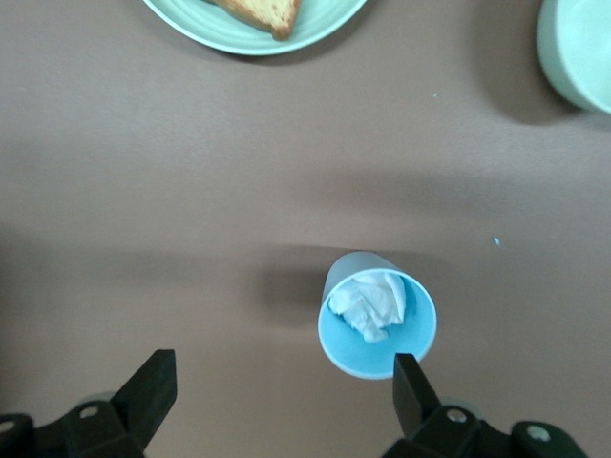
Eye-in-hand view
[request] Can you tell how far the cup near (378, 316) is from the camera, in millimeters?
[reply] The cup near (378, 316) sits about 284 millimeters away.
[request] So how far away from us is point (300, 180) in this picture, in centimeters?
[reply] 30.1 centimeters.
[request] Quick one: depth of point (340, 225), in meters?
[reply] Looks like 0.311 meters.
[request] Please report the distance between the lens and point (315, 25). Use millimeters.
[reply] It's roughly 267 millimeters from the lens.
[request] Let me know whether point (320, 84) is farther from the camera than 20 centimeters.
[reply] yes
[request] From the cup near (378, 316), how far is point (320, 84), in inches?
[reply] My estimate is 7.3 inches.
